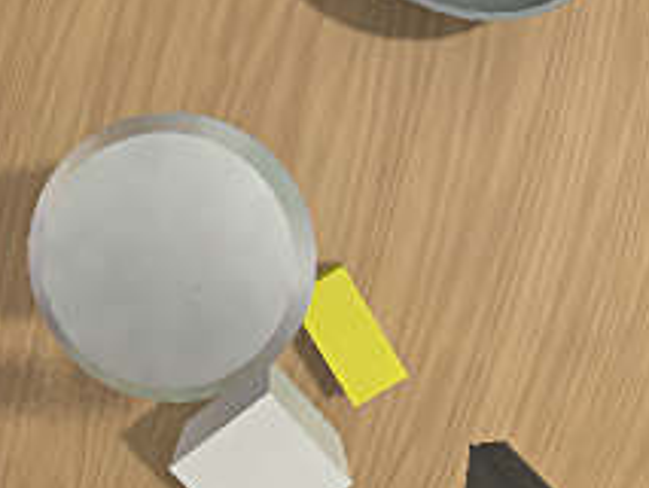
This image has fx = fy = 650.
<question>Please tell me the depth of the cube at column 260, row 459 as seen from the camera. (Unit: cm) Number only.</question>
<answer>20.8</answer>
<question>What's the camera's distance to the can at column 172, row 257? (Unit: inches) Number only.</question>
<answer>4.3</answer>
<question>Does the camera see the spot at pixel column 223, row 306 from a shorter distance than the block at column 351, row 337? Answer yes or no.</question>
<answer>yes</answer>
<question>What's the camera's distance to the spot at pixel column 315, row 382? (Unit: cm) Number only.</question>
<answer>25.2</answer>
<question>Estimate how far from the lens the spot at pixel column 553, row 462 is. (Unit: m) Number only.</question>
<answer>0.264</answer>
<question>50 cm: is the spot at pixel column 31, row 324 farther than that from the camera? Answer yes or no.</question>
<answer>no</answer>
